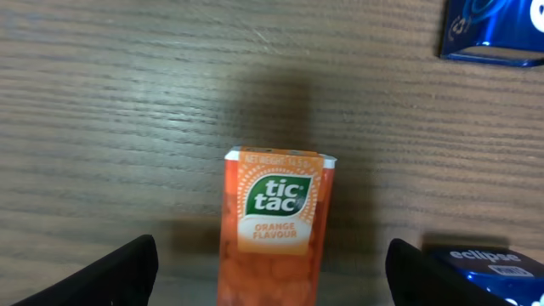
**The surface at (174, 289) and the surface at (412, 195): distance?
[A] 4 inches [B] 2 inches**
[A]

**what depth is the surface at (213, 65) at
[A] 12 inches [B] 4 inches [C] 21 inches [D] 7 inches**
[B]

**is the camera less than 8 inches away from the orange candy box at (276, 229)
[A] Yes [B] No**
[A]

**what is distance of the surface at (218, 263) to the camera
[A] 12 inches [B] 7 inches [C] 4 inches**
[C]

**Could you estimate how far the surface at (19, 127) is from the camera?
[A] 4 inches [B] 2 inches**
[A]

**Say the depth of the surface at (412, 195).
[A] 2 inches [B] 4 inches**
[B]

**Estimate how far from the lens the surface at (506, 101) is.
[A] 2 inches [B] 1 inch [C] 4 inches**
[C]

